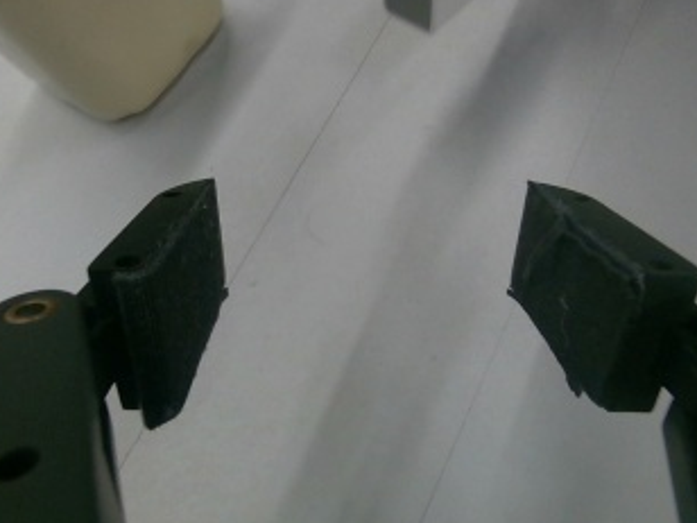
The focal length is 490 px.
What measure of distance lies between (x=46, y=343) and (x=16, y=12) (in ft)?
0.448

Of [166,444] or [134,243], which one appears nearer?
[134,243]

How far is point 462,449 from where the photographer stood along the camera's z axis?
5.76 inches

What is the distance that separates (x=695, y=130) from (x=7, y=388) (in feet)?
0.671

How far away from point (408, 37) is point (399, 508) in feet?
0.578

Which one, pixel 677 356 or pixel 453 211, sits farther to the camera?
pixel 453 211

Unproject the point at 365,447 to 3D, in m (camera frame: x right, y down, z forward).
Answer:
(0.005, 0.057, 0.150)

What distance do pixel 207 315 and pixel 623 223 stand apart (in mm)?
82

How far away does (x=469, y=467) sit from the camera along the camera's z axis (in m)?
0.144

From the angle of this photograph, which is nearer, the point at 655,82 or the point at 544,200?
the point at 544,200

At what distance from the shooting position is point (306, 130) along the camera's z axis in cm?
19.5

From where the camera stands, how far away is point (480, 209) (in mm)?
172

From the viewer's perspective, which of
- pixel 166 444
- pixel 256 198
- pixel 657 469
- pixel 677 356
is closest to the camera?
pixel 677 356

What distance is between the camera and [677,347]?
0.076 meters

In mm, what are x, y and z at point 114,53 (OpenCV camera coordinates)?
(-86, -76, 177)

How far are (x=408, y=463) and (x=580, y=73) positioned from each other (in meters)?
0.152

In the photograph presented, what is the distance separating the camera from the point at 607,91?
7.10 inches

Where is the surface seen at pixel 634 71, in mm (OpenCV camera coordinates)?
(105, -70, 181)

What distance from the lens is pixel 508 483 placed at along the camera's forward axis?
142mm

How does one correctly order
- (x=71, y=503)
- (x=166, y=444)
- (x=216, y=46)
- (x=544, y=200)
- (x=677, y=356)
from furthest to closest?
(x=216, y=46) → (x=166, y=444) → (x=544, y=200) → (x=677, y=356) → (x=71, y=503)

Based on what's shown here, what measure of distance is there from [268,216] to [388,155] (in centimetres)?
5.1

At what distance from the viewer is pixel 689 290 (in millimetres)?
76

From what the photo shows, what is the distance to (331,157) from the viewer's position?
0.189 meters
